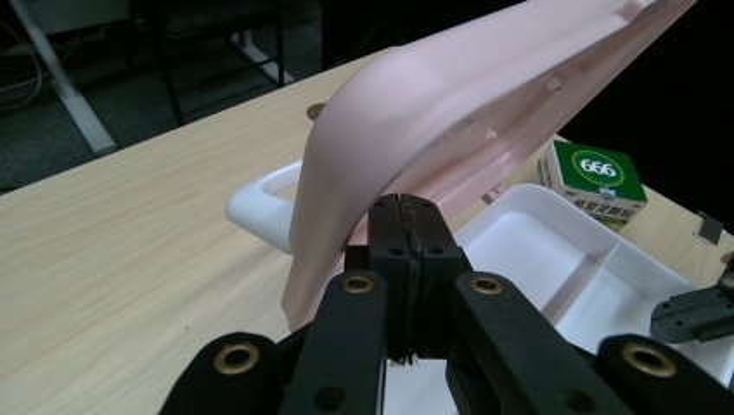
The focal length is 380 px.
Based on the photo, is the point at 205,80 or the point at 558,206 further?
the point at 205,80

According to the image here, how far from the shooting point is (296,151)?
0.470 m

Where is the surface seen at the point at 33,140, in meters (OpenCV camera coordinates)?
(-1.143, -0.227, 1.283)

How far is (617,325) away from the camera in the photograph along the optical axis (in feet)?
0.797

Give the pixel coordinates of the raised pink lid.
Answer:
(450, 95)

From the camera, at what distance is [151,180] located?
0.414m

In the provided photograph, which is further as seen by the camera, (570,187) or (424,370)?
(570,187)

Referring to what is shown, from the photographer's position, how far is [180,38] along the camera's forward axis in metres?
1.075

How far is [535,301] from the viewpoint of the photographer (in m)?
0.248

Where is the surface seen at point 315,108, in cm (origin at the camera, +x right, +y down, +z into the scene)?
(-7.1, -14.2, 54.1)

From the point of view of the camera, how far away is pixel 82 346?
297 millimetres

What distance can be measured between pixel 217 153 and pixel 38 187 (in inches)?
7.17

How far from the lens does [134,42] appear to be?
163.9cm

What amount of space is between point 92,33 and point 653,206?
2.018m

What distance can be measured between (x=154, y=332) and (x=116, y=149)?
1224 mm

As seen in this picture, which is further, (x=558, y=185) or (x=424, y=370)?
(x=558, y=185)

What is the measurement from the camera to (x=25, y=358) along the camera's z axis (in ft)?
0.945

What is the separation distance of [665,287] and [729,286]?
30mm
